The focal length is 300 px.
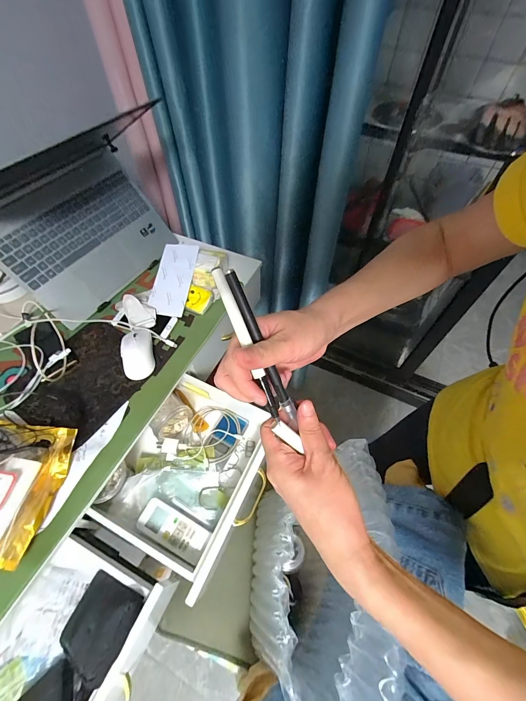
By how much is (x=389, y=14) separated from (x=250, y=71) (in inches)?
9.54

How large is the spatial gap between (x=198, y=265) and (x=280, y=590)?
61.7cm

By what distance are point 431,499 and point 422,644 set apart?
0.860ft

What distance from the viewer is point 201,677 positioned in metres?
0.91

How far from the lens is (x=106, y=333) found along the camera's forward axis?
0.66 meters

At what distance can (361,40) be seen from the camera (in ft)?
1.64

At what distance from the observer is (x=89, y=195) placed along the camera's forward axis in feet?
2.22

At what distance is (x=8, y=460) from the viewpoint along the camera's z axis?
476 millimetres

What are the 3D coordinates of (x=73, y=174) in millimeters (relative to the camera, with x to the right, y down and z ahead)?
(-415, -385, 653)

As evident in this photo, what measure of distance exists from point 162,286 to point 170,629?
0.72 metres

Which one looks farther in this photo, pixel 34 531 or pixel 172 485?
pixel 172 485

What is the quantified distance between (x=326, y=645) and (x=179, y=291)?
665 mm

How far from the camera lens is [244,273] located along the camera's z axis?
0.76m

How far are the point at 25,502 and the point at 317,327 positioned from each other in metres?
0.52

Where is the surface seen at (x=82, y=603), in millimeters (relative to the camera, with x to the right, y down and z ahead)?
(-285, 399, 469)

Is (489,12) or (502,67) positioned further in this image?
(502,67)

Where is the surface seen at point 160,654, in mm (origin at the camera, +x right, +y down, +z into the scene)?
(-322, 955, 934)

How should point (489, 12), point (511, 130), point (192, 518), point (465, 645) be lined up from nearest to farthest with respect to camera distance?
1. point (465, 645)
2. point (192, 518)
3. point (511, 130)
4. point (489, 12)

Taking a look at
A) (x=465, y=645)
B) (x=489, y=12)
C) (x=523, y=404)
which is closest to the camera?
(x=465, y=645)

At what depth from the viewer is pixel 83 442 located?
0.52 m

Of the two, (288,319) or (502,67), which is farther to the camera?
(502,67)

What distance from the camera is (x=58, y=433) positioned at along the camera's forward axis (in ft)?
1.64

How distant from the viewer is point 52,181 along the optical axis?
2.051ft
